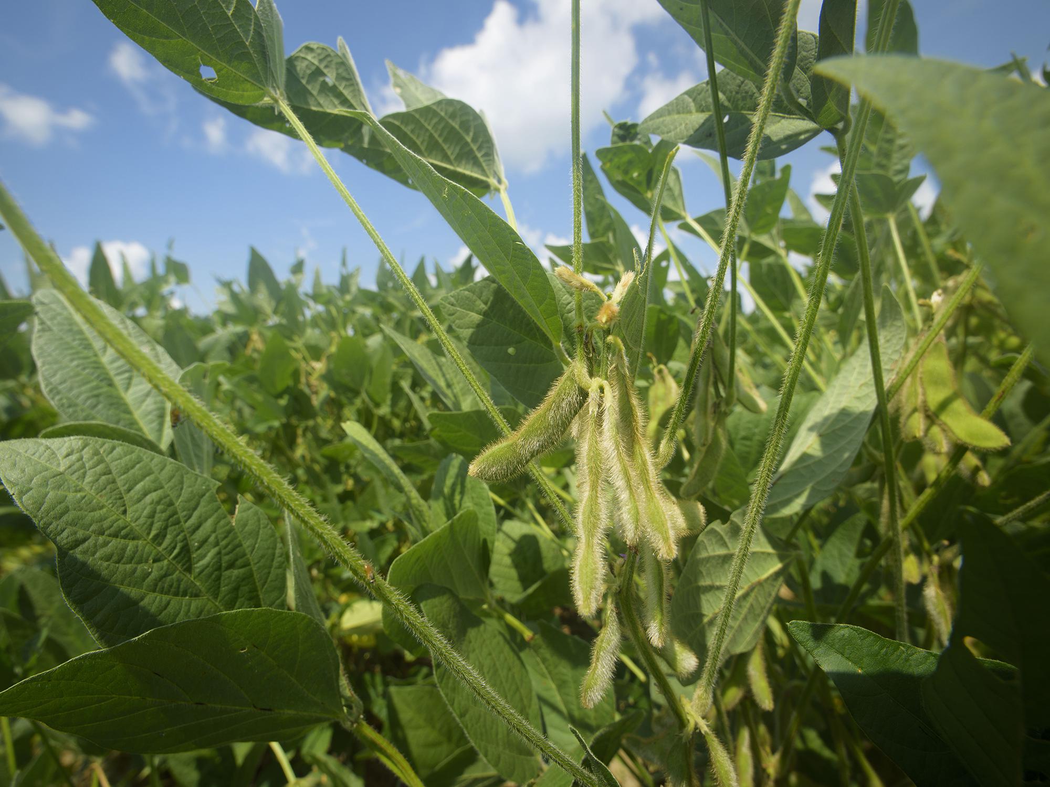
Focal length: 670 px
How far back from the lens is the drooping pod at x=589, y=507?
0.141m.
How far back from the lens is the point at x=29, y=455?
0.162m.
How far back from the lens is the hairy stem at x=882, y=413?
0.182m.
How far back from the lens is the point at x=294, y=651?
0.170m.
How far back from the lens is the soybean leaf at x=483, y=235?
0.165m.
How far back from the lens is the point at x=160, y=592?
0.170m.
Depth to the point at x=972, y=575, please.
0.109m.
